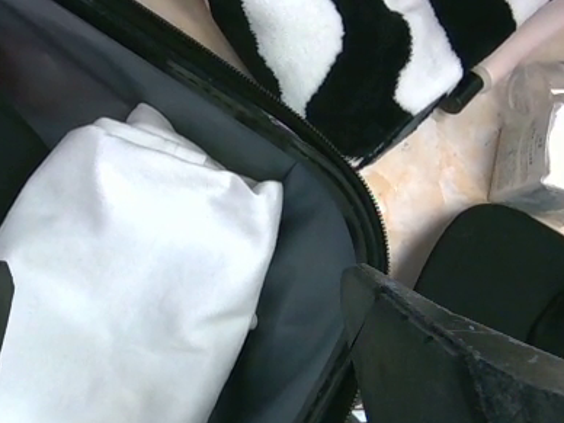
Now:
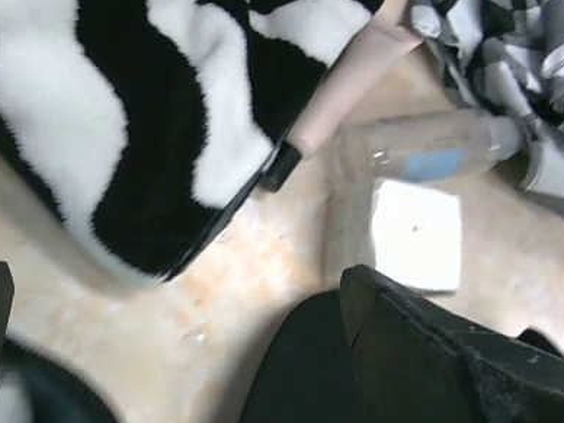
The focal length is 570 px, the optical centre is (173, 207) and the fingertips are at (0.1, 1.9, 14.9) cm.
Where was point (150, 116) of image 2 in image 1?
[362, 32]
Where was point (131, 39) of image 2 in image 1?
out of view
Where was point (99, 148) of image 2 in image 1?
[320, 51]
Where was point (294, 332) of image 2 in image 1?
[466, 224]
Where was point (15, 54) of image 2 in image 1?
out of view
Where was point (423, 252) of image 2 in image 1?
out of view
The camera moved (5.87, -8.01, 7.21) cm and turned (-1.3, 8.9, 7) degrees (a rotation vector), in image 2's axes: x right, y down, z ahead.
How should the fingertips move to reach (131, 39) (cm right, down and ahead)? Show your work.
Match in image 1: out of view, so can't triangulate
Depth ≈ 28.4 cm
Right of the camera = (x - centre x) * depth / focal length = (131 - 173) * 28.4 / 570 = -2.1 cm
Down from the camera = (y - centre y) * depth / focal length = (39 - 207) * 28.4 / 570 = -8.4 cm
Offset = (right, down, depth) - fingertips = (-2.1, -8.4, 28.4) - (0.1, 1.9, 14.9) = (-2.2, -10.3, 13.5) cm
Between the fingers? no
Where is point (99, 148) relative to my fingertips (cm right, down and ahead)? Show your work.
Match in image 1: (320, 51)
Lens distortion: small
Corrected for the turn = (320, 51) rotated by (1.3, -8.9, -7) degrees = (209, 30)
Disparity in y = 30 - 148 = -118 px
Pixels from centre = 30 - 207 = -177 px
Depth = (focal length * move down - pixels from centre * move ahead) / disparity = (570 * (-8.01) - (-177) * 7.21) / (-118) = (-4565.7 - (-1276.17)) / (-118) = -3289.53 / (-118) = 27.9 cm
Right of the camera = (x - centre x) * depth / focal length = (99 - 173) * 27.9 / 570 = -3.6 cm
Down from the camera = (y - centre y) * depth / focal length = (148 - 207) * 27.9 / 570 = -2.9 cm
Offset = (right, down, depth) - fingertips = (-3.6, -2.9, 27.9) - (0.1, 1.9, 14.9) = (-3.7, -4.8, 13.0) cm
Between the fingers? no
